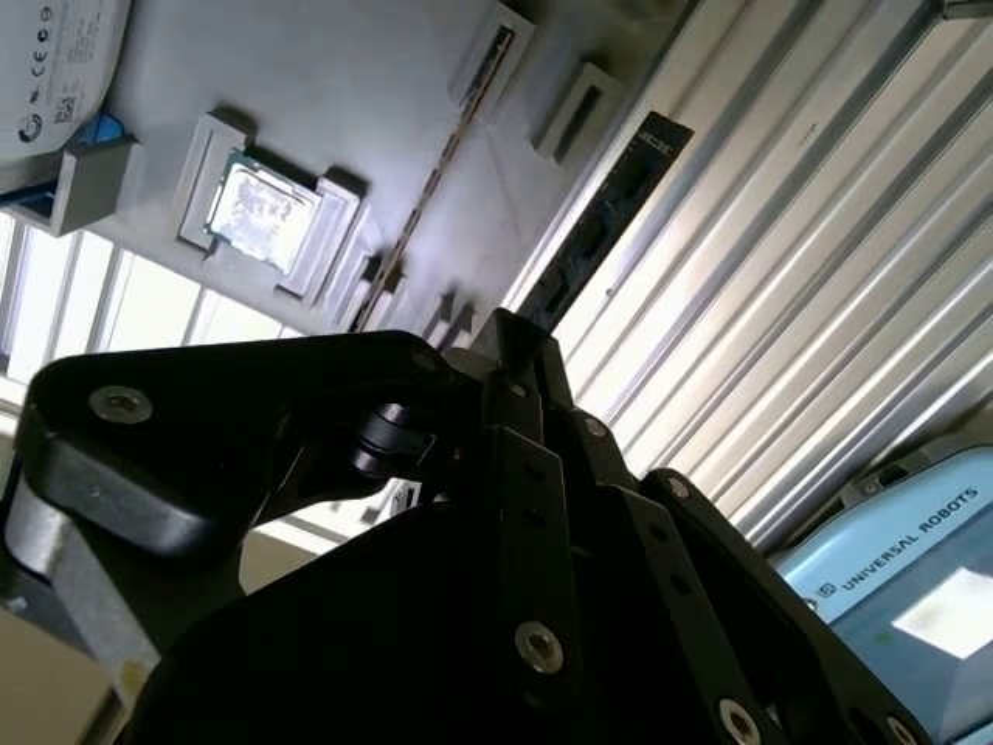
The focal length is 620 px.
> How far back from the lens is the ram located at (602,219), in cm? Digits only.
13.9
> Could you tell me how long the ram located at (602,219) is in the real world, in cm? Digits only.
5.5
